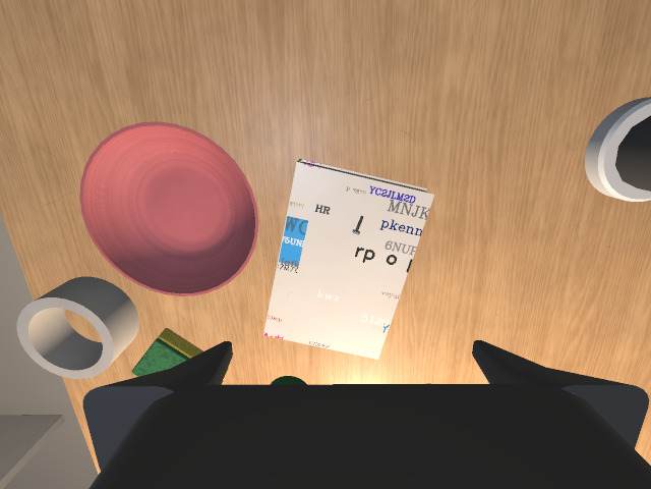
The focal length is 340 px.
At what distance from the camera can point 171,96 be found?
0.309 meters

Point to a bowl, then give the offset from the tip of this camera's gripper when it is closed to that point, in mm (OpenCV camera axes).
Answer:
(169, 209), offset (-170, -81, 192)

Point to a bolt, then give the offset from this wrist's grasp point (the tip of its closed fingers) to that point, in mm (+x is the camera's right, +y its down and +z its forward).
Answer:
[358,226], offset (19, -62, 161)

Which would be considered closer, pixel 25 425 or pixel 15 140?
pixel 15 140

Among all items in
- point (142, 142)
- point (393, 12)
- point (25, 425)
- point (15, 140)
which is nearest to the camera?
point (393, 12)

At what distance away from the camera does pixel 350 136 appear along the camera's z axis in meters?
0.316

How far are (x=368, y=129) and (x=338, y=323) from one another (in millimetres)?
194

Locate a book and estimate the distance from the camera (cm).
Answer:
[342,265], 32.9 cm

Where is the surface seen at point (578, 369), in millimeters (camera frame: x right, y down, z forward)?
(296, 146, 395)

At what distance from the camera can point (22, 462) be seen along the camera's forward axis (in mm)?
1447

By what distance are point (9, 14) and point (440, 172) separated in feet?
1.336

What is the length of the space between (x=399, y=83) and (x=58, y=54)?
0.305 metres

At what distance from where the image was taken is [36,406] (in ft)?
5.419

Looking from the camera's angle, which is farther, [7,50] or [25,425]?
[25,425]

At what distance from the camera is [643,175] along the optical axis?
0.274m

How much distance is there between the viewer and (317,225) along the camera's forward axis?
0.316m

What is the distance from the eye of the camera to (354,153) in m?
0.321

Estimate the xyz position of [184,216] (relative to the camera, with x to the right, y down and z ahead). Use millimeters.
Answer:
(-144, -29, 344)

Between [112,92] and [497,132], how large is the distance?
0.357 m

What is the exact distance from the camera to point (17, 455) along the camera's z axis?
1.454m
